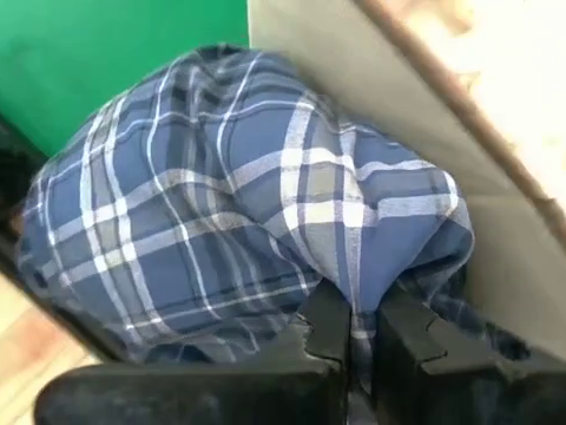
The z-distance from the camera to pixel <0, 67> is 11 inches.
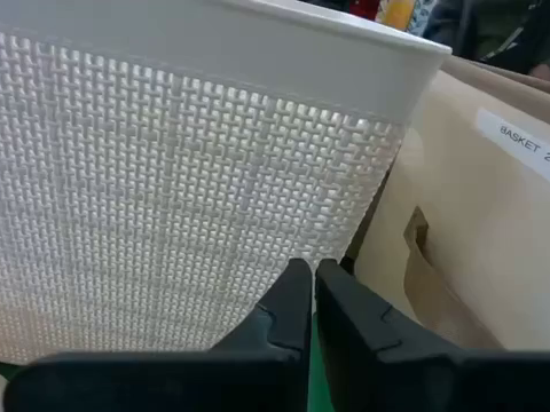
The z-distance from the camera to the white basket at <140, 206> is 6 inches.
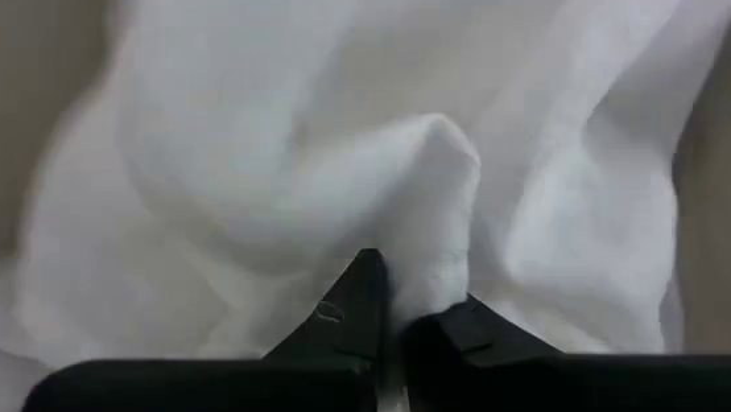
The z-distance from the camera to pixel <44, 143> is 5 inches.
